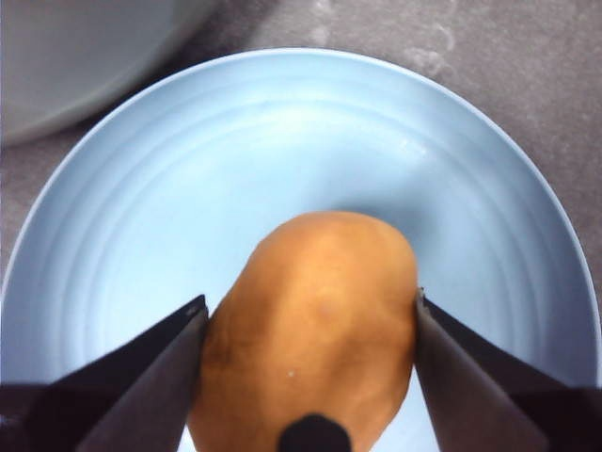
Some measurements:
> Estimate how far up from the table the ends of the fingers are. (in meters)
Approximately 0.034 m
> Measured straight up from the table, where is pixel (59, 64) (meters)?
Approximately 0.052 m
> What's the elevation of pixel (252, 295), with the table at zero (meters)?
Approximately 0.056 m
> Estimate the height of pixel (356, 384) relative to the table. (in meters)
Approximately 0.059 m
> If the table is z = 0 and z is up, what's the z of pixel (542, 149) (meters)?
Approximately 0.000 m
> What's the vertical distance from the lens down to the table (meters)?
Approximately 0.170 m
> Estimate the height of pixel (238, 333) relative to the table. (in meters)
Approximately 0.058 m
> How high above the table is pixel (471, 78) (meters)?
Approximately 0.000 m
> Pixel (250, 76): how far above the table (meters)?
Approximately 0.021 m
